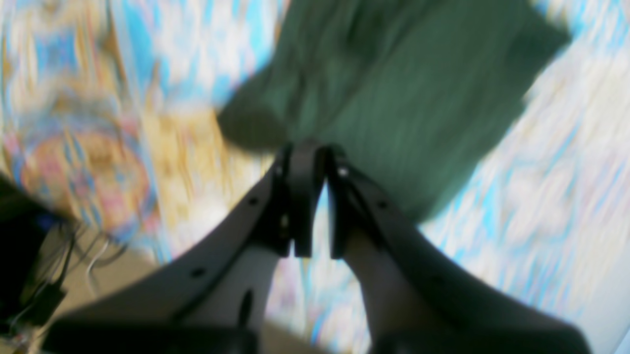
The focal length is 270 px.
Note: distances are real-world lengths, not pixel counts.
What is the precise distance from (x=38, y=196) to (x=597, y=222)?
483mm

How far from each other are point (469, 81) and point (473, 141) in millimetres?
50

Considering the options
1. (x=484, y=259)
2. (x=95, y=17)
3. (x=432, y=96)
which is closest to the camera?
(x=95, y=17)

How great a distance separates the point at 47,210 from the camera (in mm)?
180

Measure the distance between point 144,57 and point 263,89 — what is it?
7.8 cm

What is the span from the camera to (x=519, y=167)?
0.242 m

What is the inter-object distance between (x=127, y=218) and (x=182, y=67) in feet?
0.368

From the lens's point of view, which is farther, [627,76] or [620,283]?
[620,283]

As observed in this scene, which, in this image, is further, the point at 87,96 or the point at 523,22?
the point at 523,22

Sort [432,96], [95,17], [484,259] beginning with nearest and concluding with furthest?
[95,17] < [432,96] < [484,259]

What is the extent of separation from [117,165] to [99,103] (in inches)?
1.64

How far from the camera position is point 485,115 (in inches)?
8.91

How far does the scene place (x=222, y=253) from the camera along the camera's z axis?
6.3 centimetres

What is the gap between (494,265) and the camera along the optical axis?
256mm

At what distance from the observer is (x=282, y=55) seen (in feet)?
0.631

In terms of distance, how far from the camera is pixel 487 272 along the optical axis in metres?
0.256

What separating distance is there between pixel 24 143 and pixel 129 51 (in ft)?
0.295

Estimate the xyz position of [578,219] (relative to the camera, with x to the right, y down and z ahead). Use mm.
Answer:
(261, 41, 265)

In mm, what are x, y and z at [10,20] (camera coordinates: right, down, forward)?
(-185, -95, 159)

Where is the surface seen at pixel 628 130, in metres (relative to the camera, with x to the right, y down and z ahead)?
(0.304, -0.046, 0.256)

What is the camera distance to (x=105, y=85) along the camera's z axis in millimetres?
175

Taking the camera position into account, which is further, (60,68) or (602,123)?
(602,123)

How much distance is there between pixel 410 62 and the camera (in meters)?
0.208
